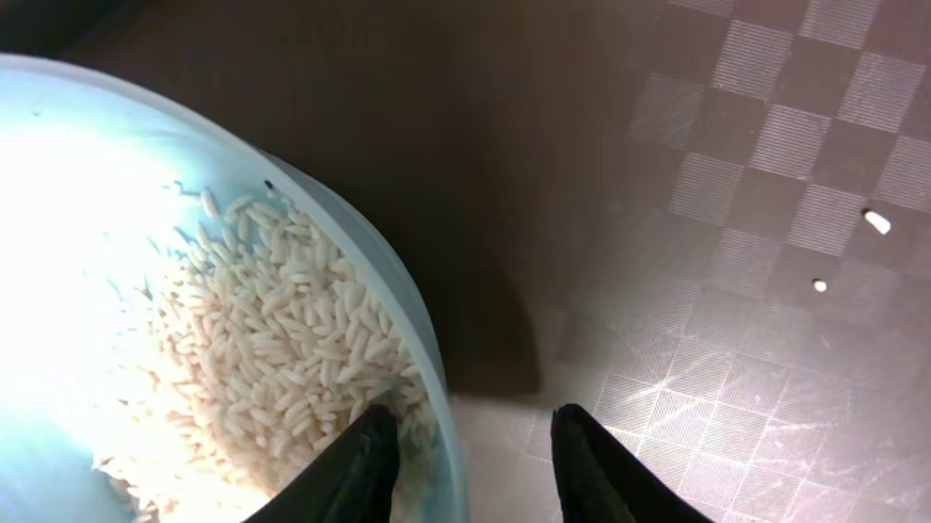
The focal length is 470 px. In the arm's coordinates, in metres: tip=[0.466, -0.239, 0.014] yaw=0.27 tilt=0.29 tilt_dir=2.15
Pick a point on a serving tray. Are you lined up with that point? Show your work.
Serving tray: pixel (757, 249)
Spot straight below the gripper: (471, 395)
Error right in the image ≈ 0.059 m
Error up in the image ≈ 0.037 m
Image right, in the arm's axes = (cos(yaw), sin(yaw)) = (cos(0.27), sin(0.27)) = (0.964, 0.267)
Image up, in the arm's axes = (-sin(yaw), cos(yaw)) = (-0.267, 0.964)
Move = error right * image right + error up * image up = 0.059 * (0.964, 0.267) + 0.037 * (-0.267, 0.964) = (0.047, 0.051) m
Target = tip + move = (0.466, -0.239) + (0.047, 0.051) = (0.513, -0.188) m
Distance to move = sqrt(0.047^2 + 0.051^2) = 0.069 m
Lined up (within 0.02 m)? 0.069 >= 0.02, so no
